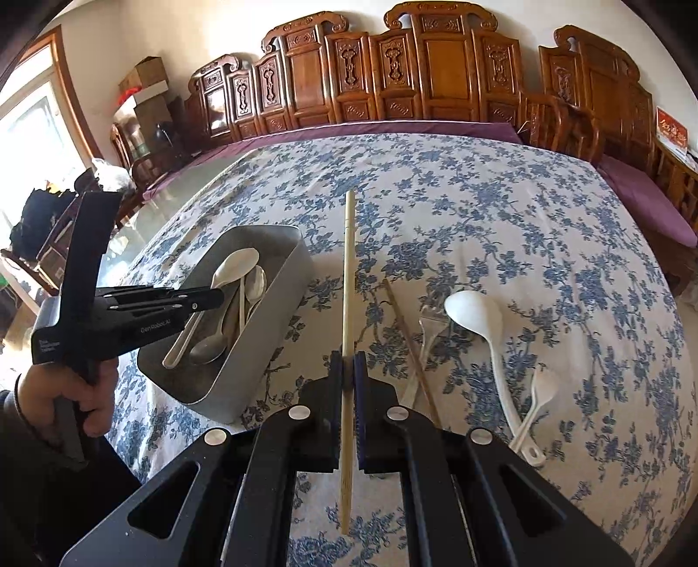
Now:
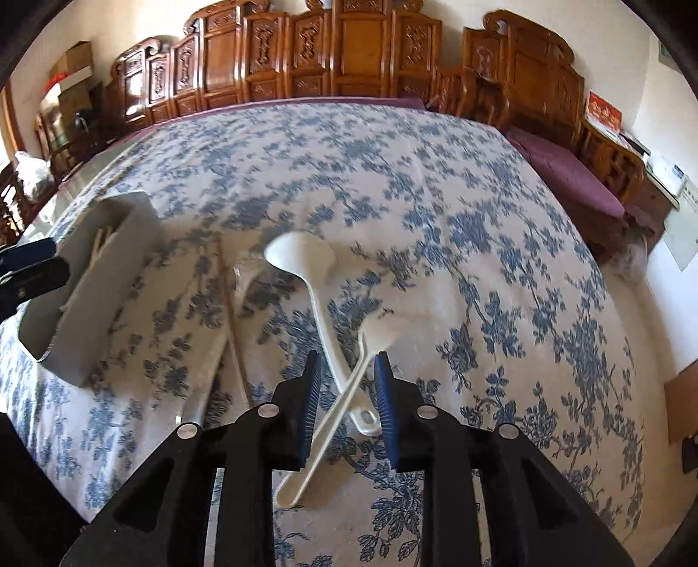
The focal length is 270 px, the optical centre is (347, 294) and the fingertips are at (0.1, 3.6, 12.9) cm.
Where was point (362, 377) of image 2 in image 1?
[531, 422]
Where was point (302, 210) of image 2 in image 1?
[459, 261]
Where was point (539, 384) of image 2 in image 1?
[634, 424]
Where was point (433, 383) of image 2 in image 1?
[570, 424]
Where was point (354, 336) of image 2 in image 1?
[519, 387]
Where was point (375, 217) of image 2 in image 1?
[522, 273]
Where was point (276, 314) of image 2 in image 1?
[457, 367]
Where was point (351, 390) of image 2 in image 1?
[523, 432]
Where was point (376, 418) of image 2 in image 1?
[539, 453]
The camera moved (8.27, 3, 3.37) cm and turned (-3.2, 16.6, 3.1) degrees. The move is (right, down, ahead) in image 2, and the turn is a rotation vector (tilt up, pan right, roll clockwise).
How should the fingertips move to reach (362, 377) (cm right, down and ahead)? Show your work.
Same point in image 1: (531, 422)
Lens distortion: too large to triangulate
Depth ~ 15.8 cm
Right of the camera ~ 0.9 cm
Down from the camera ~ 5.1 cm
Offset = (right, down, depth) - fingertips = (0.9, 5.1, 15.8) - (0.1, 3.6, 12.9) = (0.8, 1.5, 2.9) cm
If I closed now, would that point be between the fingertips? no
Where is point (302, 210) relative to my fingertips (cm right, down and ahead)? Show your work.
Same point in image 1: (459, 261)
Lens distortion: too large to triangulate
Depth ~ 26.3 cm
Right of the camera ~ -4.6 cm
Down from the camera ~ -8.6 cm
Offset = (right, down, depth) - fingertips = (-4.6, -8.6, 26.3) - (0.1, 3.6, 12.9) = (-4.7, -12.2, 13.4) cm
If I closed now, would that point be between the fingertips? no
